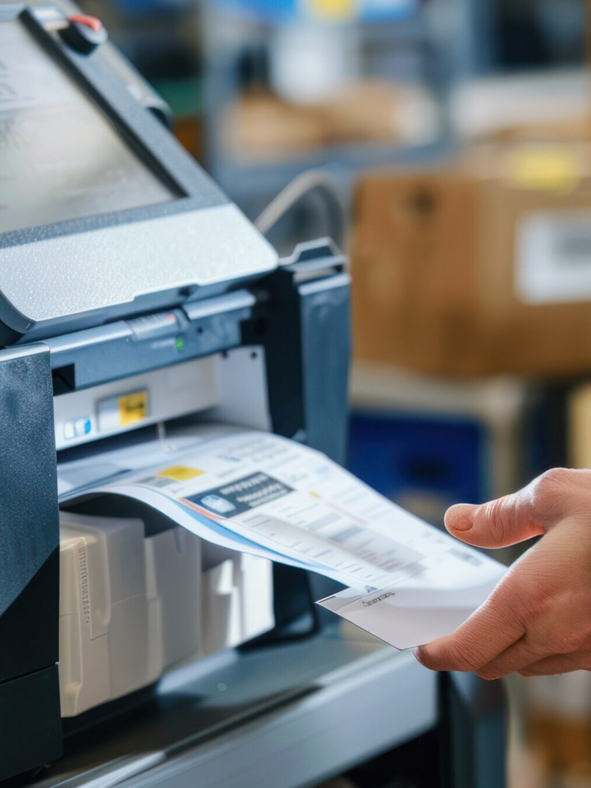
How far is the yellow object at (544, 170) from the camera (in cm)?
307.1
